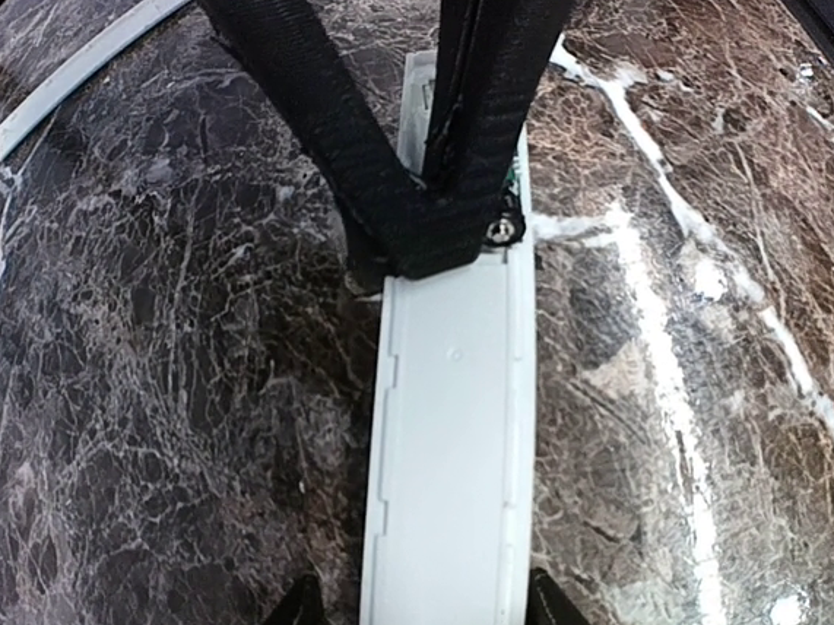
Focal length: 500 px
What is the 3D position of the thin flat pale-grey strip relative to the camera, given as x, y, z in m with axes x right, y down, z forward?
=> (-0.147, -0.121, 0.174)
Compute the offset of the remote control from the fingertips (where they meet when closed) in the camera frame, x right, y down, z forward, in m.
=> (0.004, -0.029, -0.009)
